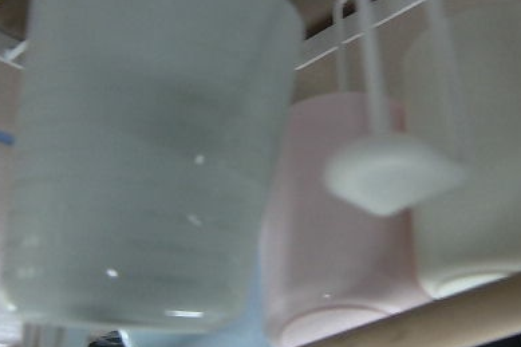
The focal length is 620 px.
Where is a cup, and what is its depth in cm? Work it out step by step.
Pixel: (157, 81)
Opposite edges: (17, 125), (277, 154)
Apparent span = sqrt((277 - 17)^2 + (154 - 125)^2) = 262 px
Real span ≈ 6.5 cm
Depth = focal length * real span / apparent span = 620 * 6.5 / 262 = 15.4 cm
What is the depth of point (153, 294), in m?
0.138
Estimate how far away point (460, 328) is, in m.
0.151
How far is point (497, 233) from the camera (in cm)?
17.0
